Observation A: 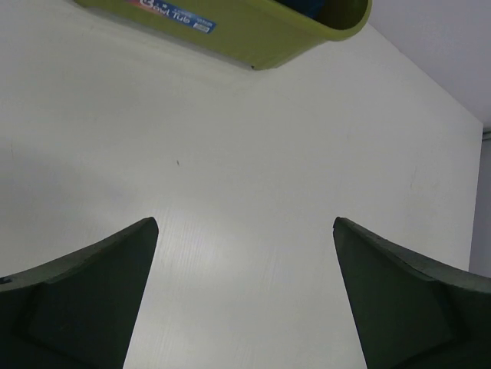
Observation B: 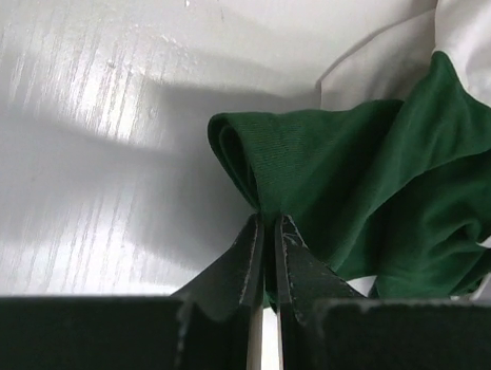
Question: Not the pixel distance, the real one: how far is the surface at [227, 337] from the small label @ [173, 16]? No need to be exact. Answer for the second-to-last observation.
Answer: Just about 42 centimetres.

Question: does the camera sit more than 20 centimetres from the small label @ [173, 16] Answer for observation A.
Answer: Yes

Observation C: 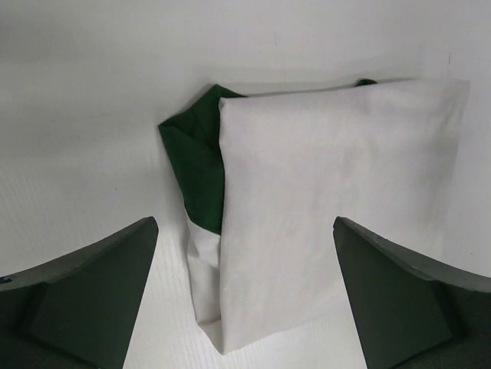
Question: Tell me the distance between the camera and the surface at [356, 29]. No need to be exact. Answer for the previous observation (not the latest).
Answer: It's 21 centimetres away.

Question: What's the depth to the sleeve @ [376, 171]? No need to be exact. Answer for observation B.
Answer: Depth: 18 centimetres.

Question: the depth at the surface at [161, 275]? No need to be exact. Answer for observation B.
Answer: It's roughly 19 centimetres from the lens.

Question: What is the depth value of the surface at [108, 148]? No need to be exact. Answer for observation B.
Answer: 16 centimetres.

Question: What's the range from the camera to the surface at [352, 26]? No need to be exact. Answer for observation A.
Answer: About 35 centimetres from the camera.

